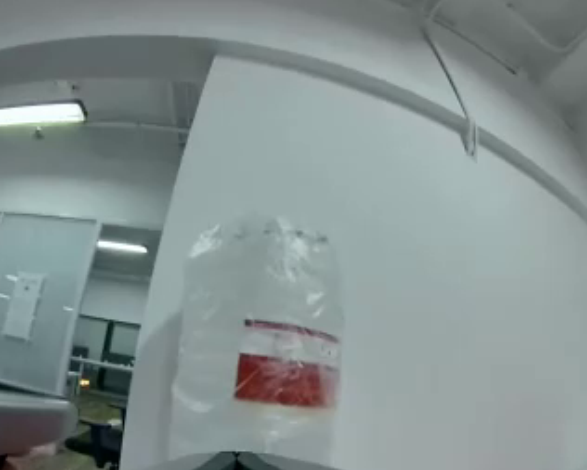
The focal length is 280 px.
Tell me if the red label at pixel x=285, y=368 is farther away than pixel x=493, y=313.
no
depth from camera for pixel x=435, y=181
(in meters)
0.968 meters
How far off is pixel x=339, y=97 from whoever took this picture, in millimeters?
1007 millimeters
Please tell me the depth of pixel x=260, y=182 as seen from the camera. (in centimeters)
74.9 centimeters
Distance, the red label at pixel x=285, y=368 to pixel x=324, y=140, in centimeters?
74.1 centimeters
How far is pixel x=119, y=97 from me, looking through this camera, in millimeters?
2200 millimeters
